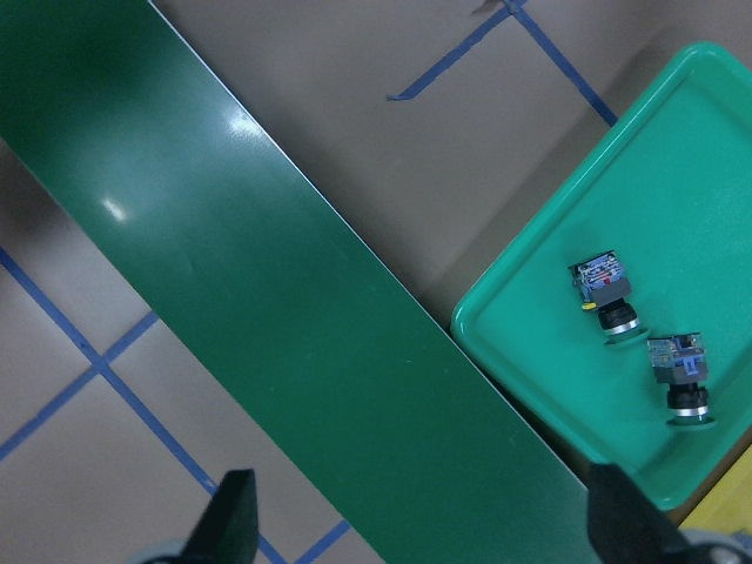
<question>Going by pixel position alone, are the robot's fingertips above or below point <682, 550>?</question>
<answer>above</answer>
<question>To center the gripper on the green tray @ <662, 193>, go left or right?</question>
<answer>right</answer>
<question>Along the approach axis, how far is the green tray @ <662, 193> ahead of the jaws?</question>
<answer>about 12.9 in</answer>
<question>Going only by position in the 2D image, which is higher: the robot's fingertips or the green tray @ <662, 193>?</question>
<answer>the green tray @ <662, 193></answer>
